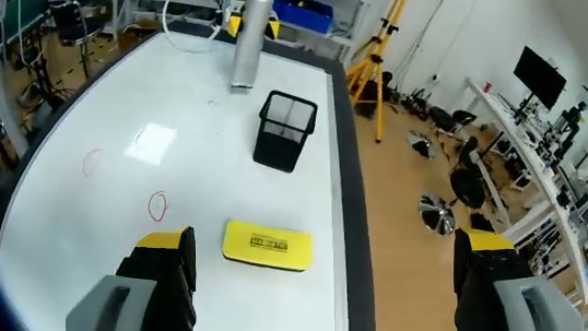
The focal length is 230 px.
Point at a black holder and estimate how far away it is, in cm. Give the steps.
Pixel: (289, 116)
Edges: (271, 167), (294, 97)
Size in the image = √((294 - 271)² + (167 - 97)²) = 74 px
Real size ≈ 12.1 cm
Distance = focal length × real size / size in the image = 230 × 12.1 / 74 = 37.6 cm
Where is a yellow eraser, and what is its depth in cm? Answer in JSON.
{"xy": [261, 246], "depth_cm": 24.5}
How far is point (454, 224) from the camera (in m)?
1.47
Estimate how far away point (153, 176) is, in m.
0.27
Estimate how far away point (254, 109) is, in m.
0.46
